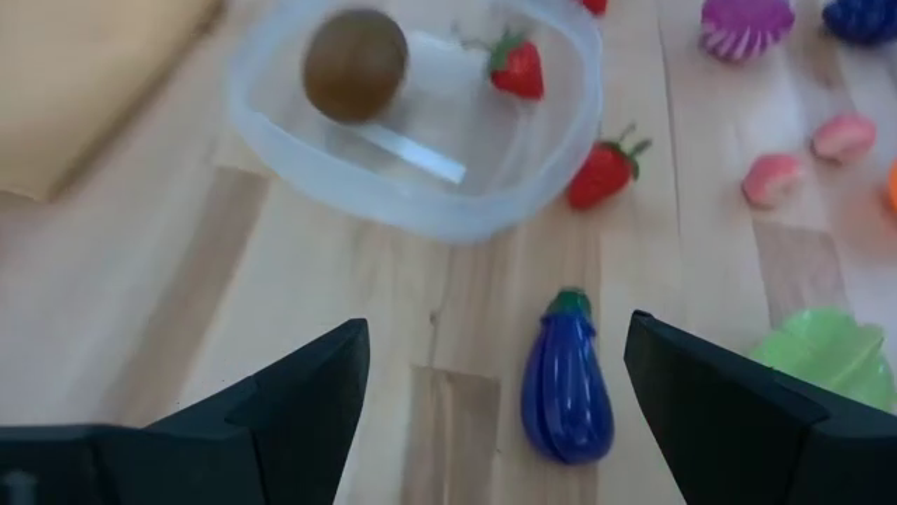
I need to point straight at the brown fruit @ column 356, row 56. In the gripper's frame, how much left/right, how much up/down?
left 2.3 inches, up 2.8 inches
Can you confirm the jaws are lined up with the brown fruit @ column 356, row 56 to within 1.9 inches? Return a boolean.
false
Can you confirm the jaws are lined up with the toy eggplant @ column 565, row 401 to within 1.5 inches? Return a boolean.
false
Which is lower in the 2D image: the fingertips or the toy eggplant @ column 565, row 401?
the toy eggplant @ column 565, row 401
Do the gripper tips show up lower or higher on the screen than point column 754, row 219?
lower
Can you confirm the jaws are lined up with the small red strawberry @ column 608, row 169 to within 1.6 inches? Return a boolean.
false
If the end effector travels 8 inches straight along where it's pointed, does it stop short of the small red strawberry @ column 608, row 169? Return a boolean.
false
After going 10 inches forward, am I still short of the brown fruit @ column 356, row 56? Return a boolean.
false
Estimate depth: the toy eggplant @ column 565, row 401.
~6.6 inches
